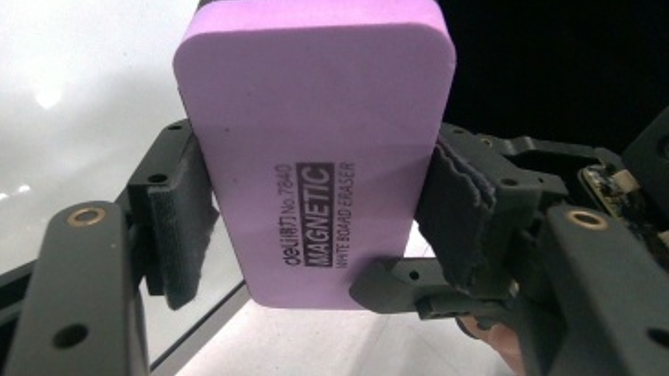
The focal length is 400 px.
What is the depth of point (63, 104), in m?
0.28
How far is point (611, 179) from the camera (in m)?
0.16
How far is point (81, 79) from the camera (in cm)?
30.4
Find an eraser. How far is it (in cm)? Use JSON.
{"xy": [315, 141], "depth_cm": 9.1}
